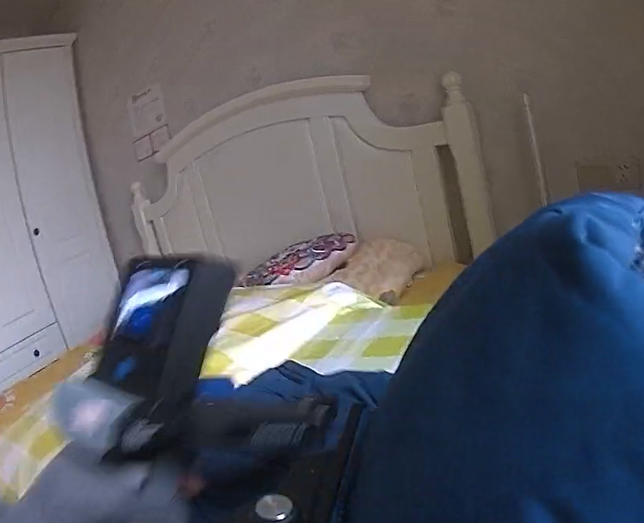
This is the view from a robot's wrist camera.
(1) I want to know how far pixel (186, 95) is from the camera.
[1] 706 cm
[2] 1397 cm
[3] 357 cm
[4] 180 cm
Solution: [4] 180 cm
(2) what is distance of pixel (344, 247) to the camera
[1] 83 cm
[2] 210 cm
[3] 132 cm
Solution: [3] 132 cm
(3) Pixel (180, 118) vs pixel (562, 185): is the first one nearer the camera?
[1] No
[2] Yes
Solution: [1] No
(4) camera to pixel (343, 19) distance pls
[1] 137 cm
[2] 74 cm
[3] 255 cm
Solution: [1] 137 cm
(5) How far is pixel (158, 406) from me, looking through this camera?
[1] 14 cm
[2] 9 cm
[3] 23 cm
Solution: [3] 23 cm
